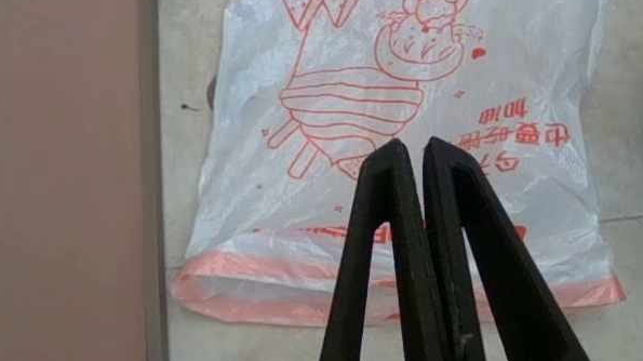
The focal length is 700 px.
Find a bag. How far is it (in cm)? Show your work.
Pixel: (414, 13)
Endpoints: (214, 106), (579, 127)
Span in pixels = √((579 - 214)² + (127 - 106)²) = 366 px
Real span ≈ 35.6 cm
Depth = focal length · real span / span in pixels = 700 · 35.6 / 366 = 68.1 cm
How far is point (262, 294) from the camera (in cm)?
61.0
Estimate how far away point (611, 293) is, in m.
0.614
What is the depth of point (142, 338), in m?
0.567
